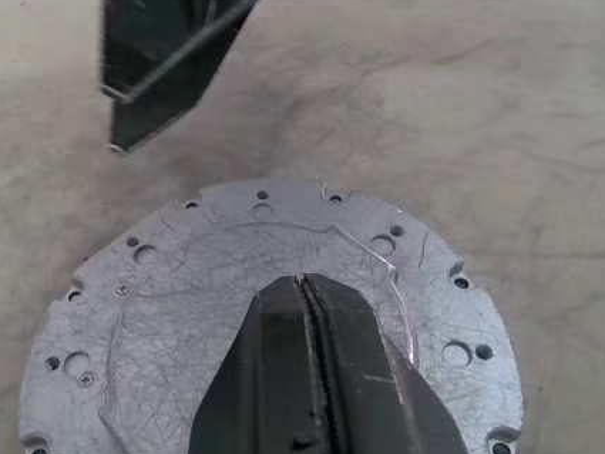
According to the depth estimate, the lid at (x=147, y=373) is 0.11 m from the camera.
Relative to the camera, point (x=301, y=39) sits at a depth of 0.20 m.
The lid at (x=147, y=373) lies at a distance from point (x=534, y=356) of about 0.08 m.
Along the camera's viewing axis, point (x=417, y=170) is 0.16 m out.
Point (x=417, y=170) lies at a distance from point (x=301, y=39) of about 0.07 m.
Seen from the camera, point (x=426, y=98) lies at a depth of 0.18 m.
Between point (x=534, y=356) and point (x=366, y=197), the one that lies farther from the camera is point (x=366, y=197).
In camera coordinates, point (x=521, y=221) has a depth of 0.15 m.
